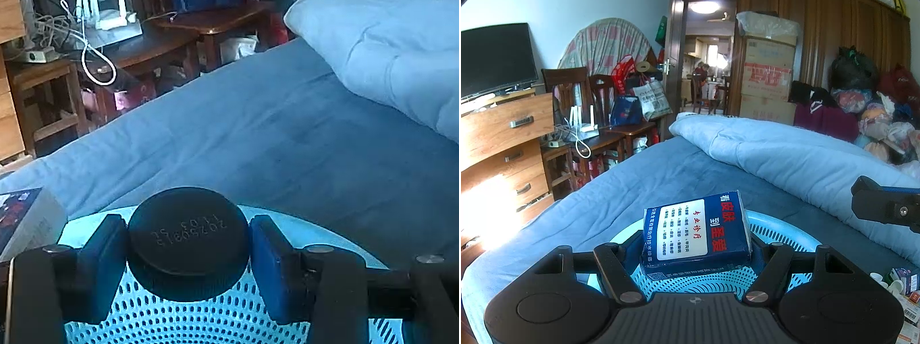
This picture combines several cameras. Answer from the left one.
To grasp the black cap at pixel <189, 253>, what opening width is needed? 3.0 centimeters
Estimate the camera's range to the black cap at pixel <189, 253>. 11.7 centimeters
